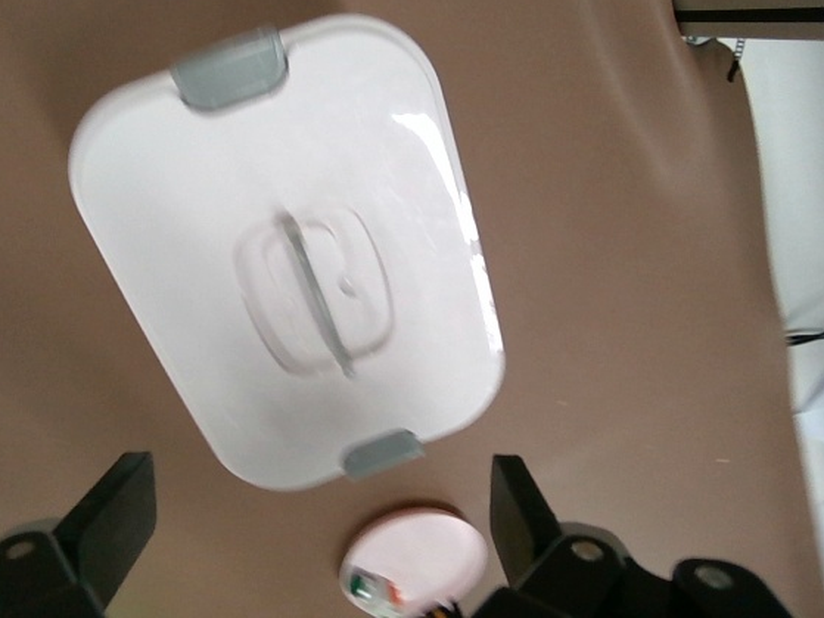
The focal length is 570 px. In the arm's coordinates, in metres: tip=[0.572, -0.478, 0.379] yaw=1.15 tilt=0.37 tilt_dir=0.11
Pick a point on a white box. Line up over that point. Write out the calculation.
White box: pixel (177, 264)
Where the gripper would land: (271, 231)
Error right in the image ≈ -0.061 m
Error up in the image ≈ -0.018 m
Image right, in the arm's axes = (cos(yaw), sin(yaw)) = (cos(1.15), sin(1.15)) = (0.408, 0.913)
Image up, in the arm's axes = (-sin(yaw), cos(yaw)) = (-0.913, 0.408)
Move = error right · image right + error up · image up = -0.061 · (0.408, 0.913) + (-0.018) · (-0.913, 0.408) = (-0.008, -0.063) m
Target = tip + move = (0.572, -0.478) + (-0.008, -0.063) = (0.564, -0.541) m
Length of the move = √((-0.008)² + (-0.063)²) = 0.064 m
Lined up to begin with (within 0.02 m)? 0.064 ≥ 0.02, so no
